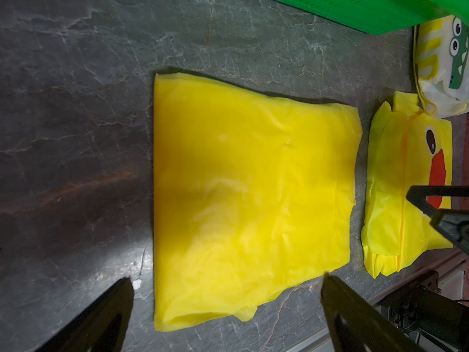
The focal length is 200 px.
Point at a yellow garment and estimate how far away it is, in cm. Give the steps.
Position in the image: (254, 157)
Edge pixels: (257, 93), (257, 305)
Span in pixels = 305 - 93 = 212 px
True span ~ 17.8 cm
Depth = focal length * true span / span in pixels = 200 * 17.8 / 212 = 16.8 cm
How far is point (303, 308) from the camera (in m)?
0.23
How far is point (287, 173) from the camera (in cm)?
19.1
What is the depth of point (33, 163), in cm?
11.5
